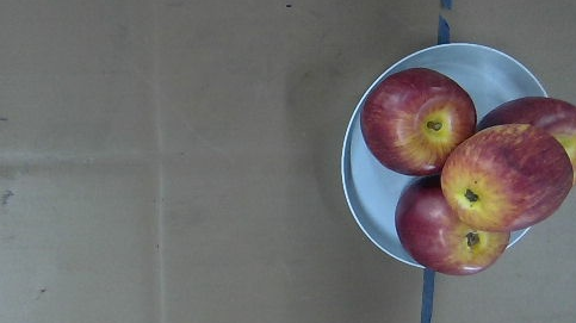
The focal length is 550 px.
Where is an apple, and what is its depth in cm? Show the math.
Position in the image: (508, 175)
Endpoints: (483, 130), (530, 224)
Size in pixels = √((530 - 483)² + (224 - 130)²) = 105 px
Real size ≈ 6.7 cm
Depth = focal length · real size / size in pixels = 550 · 6.7 / 105 = 35.1 cm
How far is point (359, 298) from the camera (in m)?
0.47
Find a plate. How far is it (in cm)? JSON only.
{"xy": [494, 79], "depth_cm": 45.0}
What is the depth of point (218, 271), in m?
0.46
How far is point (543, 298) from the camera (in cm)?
49.1
